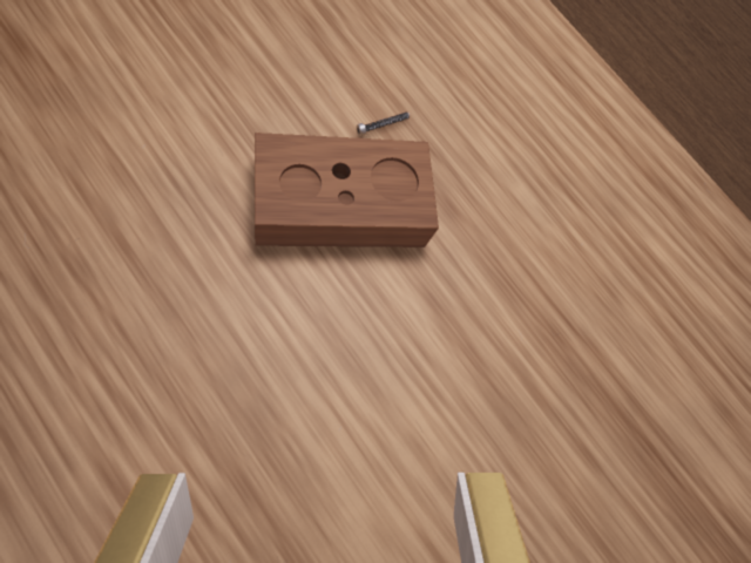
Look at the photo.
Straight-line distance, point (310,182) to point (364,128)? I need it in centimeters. 7.7 centimeters
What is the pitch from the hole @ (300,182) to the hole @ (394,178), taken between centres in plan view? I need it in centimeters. 6.4 centimeters
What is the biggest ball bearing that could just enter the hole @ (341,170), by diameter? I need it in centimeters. 1.3 centimeters
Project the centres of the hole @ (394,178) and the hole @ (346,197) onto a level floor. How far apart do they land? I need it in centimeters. 3.8 centimeters
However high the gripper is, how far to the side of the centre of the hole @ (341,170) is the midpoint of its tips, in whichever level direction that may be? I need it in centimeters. 19.5 centimeters
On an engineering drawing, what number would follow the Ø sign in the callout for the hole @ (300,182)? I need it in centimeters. 2.8 centimeters
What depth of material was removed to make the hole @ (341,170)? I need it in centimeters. 1.3 centimeters
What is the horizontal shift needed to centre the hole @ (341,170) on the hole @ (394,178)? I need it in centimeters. 3.7 centimeters
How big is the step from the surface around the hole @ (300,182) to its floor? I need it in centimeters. 0.5 centimeters
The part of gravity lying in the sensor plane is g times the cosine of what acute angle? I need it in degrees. 67 deg
